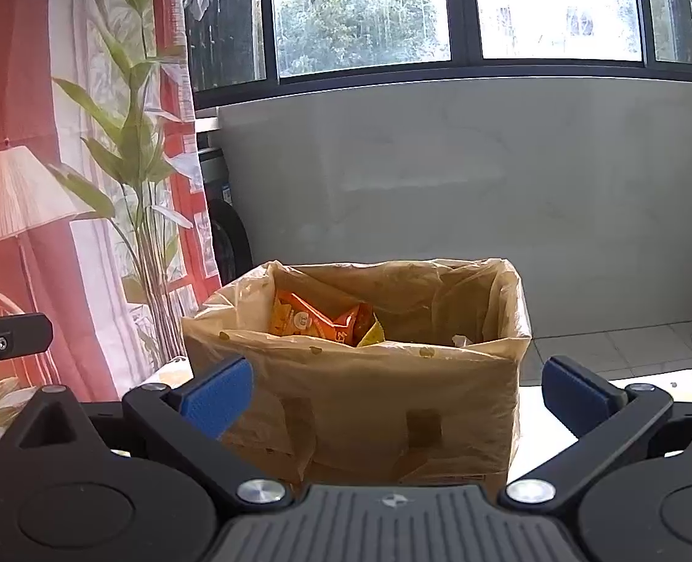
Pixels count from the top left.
depth at the orange snack bag (centimeters):
47.0
the spot at pixel (686, 380) camera depth (centimeters):
53.6
the cardboard box at (373, 412) camera range (centimeters):
35.7
estimated 3D distance, the spot at pixel (434, 38) to the spot at pixel (571, 24) (centimeters):
53.6
